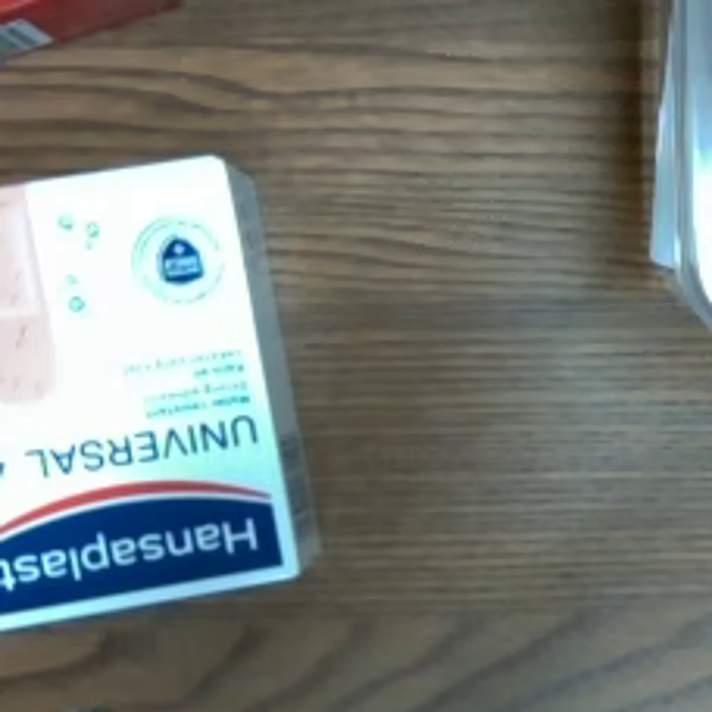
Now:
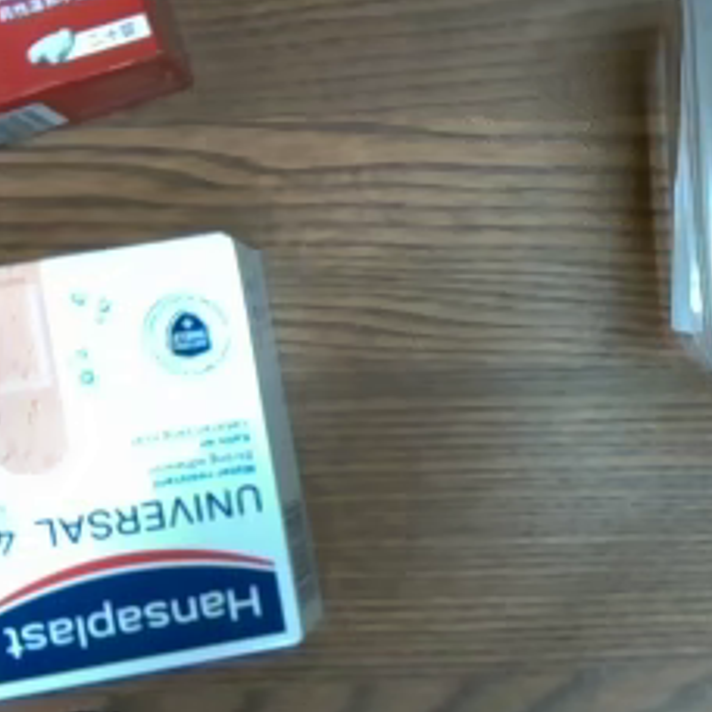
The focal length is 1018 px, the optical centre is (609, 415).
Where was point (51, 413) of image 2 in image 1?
[40, 341]
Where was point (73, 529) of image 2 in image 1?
[64, 460]
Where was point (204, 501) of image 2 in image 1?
[198, 432]
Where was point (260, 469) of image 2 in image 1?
[255, 401]
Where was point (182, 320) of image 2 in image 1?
[174, 245]
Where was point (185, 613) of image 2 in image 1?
[180, 546]
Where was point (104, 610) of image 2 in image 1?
[98, 542]
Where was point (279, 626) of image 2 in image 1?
[276, 559]
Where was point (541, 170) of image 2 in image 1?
[541, 95]
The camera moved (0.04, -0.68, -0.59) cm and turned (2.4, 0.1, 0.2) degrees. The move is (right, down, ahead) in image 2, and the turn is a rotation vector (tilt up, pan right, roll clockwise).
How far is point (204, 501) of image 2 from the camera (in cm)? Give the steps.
Same point in image 1: (198, 432)
Lens distortion: small
Without the rotation = (198, 432) rotated by (-2.4, -0.1, -0.2) degrees = (195, 476)
Parallax in y = 476 - 501 = -25 px
Pixels from centre = 476 - 415 = 61 px
Depth = (focal length * move down - pixels from centre * move ahead) / parallax = (1018 * (-0.68) - 61 * (-0.59)) / (-25) = (-692.24 - (-35.99)) / (-25) = -656.25 / (-25) = 26.2 cm
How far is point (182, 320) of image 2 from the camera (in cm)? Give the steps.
Same point in image 1: (174, 245)
Lens distortion: small
Without the rotation = (174, 245) rotated by (-2.4, -0.1, -0.2) degrees = (174, 290)
Parallax in y = 290 - 320 = -30 px
Pixels from centre = 290 - 415 = -125 px
Depth = (focal length * move down - pixels from centre * move ahead) / parallax = (1018 * (-0.68) - (-125) * (-0.59)) / (-30) = (-692.24 - 73.75) / (-30) = -765.99 / (-30) = 25.5 cm
